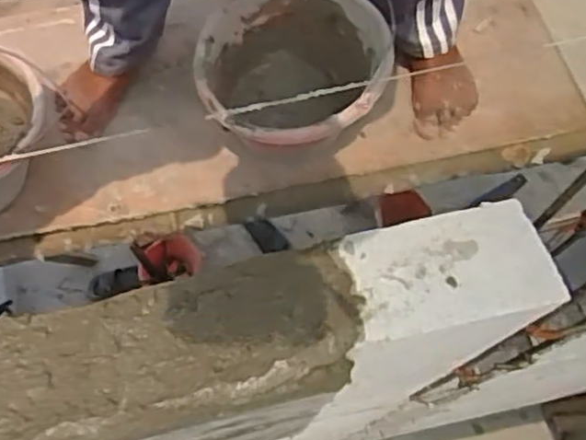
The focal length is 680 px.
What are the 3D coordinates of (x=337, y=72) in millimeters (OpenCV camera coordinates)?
(65, -220, 1002)

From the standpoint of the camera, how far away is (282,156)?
3.153ft

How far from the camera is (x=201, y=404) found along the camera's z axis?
0.432m

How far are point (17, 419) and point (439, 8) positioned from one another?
31.41 inches

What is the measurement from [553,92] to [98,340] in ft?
2.814

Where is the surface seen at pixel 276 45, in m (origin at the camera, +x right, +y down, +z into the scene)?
(-0.025, -0.259, 0.988)

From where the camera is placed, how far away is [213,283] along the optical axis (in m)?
0.456

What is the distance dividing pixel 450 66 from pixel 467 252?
627mm

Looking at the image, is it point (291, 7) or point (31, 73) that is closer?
point (31, 73)

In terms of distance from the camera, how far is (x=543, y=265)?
1.534ft

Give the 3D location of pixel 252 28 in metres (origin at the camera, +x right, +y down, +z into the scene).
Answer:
(-0.058, -0.272, 0.944)

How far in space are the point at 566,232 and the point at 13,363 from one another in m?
0.455

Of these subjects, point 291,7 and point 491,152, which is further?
point 491,152

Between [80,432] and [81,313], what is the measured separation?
0.073 meters

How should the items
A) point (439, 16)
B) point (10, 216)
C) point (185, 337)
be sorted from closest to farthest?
point (185, 337) → point (10, 216) → point (439, 16)

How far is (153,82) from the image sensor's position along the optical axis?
1.000 m

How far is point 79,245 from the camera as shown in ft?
3.073

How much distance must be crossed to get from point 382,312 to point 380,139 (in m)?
0.583

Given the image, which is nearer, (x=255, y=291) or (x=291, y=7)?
(x=255, y=291)

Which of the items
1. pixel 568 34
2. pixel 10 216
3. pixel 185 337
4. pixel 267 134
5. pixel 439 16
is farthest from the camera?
pixel 568 34

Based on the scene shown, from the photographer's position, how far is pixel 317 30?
0.954 metres

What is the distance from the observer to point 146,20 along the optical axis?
0.865 metres

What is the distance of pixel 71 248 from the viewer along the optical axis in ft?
3.064
